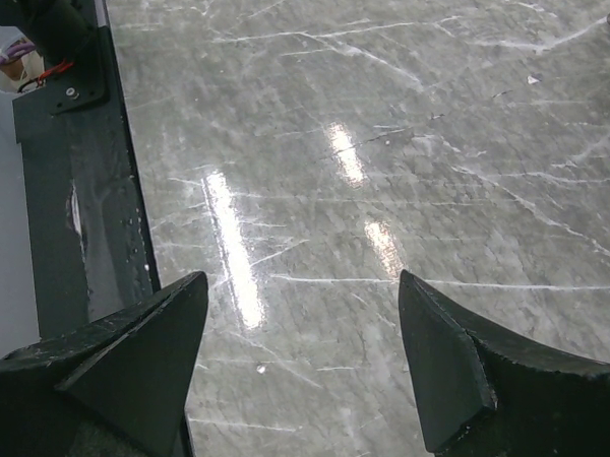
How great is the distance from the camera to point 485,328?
89 millimetres

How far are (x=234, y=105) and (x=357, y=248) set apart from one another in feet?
0.69

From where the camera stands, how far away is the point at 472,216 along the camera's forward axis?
1.182 feet

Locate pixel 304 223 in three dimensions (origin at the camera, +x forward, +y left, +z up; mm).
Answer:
(383, 0, 4)

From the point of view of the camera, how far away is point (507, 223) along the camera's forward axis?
0.35 meters

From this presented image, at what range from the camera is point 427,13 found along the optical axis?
1.447 ft

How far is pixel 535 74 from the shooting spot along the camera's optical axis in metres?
0.40

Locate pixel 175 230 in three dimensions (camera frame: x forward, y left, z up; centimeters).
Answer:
(40.2, 12.9, -0.2)

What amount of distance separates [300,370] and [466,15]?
0.41 meters

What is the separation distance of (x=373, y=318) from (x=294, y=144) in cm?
19.1

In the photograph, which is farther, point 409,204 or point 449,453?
point 409,204

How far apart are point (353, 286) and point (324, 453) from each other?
137mm

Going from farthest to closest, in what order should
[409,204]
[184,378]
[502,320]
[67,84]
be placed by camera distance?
[67,84] → [409,204] → [502,320] → [184,378]

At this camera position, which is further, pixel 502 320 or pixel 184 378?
pixel 502 320

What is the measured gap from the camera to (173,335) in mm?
115

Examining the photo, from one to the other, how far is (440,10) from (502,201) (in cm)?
23.4

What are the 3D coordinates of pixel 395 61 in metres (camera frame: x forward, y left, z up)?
(0.427, -0.098, 0.179)

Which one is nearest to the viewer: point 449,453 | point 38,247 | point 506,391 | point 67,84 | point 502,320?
point 506,391

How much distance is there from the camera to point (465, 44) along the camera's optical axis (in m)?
0.42

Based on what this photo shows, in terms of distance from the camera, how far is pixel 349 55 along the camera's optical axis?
0.44 meters

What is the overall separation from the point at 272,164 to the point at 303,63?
12.6cm

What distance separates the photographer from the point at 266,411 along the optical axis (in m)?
0.33

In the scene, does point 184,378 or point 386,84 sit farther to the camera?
point 386,84
